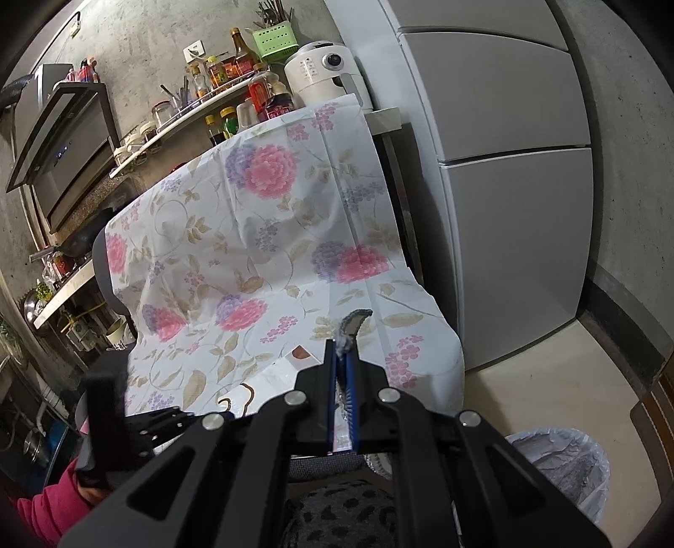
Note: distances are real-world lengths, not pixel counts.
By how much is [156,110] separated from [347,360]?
110.8cm

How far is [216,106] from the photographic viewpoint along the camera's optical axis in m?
0.691

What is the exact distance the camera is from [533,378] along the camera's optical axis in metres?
0.573

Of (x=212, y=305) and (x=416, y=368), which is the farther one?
(x=212, y=305)

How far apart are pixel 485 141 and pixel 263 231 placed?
469 mm

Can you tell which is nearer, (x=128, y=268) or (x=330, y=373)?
(x=330, y=373)

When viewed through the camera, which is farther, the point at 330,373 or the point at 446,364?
the point at 446,364

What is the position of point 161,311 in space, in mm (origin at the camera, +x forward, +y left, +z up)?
(548, 443, -67)

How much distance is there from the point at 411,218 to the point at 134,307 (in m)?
0.785

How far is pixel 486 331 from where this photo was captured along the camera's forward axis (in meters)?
0.604

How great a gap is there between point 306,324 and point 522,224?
501 millimetres

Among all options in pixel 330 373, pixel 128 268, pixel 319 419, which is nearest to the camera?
pixel 319 419

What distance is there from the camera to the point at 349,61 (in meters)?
0.552

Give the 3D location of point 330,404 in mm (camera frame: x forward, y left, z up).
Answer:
(76, 2, -38)

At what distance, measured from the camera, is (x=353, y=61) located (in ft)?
1.867

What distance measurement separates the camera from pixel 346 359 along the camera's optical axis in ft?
0.345

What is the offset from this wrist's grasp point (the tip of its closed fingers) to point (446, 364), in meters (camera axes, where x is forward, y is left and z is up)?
(0.115, -0.113, -0.047)

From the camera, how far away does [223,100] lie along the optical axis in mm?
677

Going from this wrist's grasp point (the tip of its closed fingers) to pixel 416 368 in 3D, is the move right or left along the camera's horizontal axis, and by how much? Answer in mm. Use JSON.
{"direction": "right", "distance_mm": 82}

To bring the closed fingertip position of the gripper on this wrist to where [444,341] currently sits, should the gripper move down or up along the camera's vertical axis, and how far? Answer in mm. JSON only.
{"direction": "down", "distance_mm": 27}

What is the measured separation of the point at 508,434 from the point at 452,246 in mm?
515

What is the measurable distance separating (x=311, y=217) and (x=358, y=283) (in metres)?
0.151

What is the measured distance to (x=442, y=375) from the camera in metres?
0.235

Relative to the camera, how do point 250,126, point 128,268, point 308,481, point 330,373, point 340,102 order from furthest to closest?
point 250,126, point 128,268, point 340,102, point 308,481, point 330,373

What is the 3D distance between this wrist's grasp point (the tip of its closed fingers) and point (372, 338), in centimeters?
19.6

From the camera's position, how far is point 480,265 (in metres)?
0.501

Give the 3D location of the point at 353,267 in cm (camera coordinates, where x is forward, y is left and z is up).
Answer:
(51.4, -3.3, 3.3)
